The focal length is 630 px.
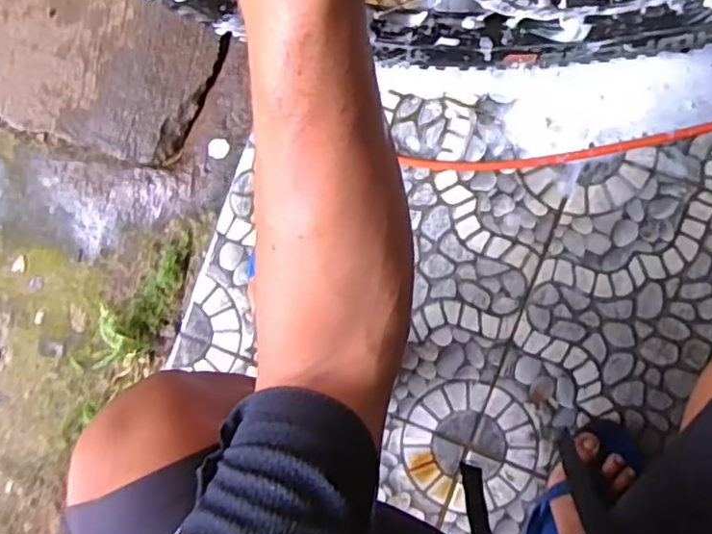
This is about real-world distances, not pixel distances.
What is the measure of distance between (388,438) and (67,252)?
0.498m

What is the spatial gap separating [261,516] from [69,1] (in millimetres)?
772

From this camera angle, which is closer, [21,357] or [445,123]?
[445,123]

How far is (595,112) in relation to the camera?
2.445 ft

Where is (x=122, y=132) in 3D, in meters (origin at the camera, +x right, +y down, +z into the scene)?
(-0.311, -0.182, 0.829)

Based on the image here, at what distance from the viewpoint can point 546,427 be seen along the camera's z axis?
31.03 inches

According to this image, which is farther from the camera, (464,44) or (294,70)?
(464,44)

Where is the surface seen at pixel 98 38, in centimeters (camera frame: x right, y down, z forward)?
(-34.1, -30.5, 81.3)

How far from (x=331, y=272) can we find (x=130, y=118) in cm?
63.9

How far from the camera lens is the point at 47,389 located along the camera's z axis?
0.889 meters

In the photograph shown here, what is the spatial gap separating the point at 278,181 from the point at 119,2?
671mm

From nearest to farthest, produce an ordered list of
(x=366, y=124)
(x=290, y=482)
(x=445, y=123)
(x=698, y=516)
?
(x=366, y=124) < (x=290, y=482) < (x=698, y=516) < (x=445, y=123)

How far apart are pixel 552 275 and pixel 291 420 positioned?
543mm

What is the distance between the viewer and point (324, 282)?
0.298 metres

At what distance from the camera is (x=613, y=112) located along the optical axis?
0.742 metres

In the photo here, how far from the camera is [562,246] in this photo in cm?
76.6

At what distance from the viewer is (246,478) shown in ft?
0.960

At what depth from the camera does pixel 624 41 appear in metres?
0.665

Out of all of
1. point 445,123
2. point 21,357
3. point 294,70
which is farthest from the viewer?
point 21,357

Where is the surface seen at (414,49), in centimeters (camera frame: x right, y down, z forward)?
(6.5, -24.1, 67.2)

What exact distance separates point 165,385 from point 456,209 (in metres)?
0.485

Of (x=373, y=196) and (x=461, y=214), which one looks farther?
(x=461, y=214)

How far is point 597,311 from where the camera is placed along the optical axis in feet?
2.526
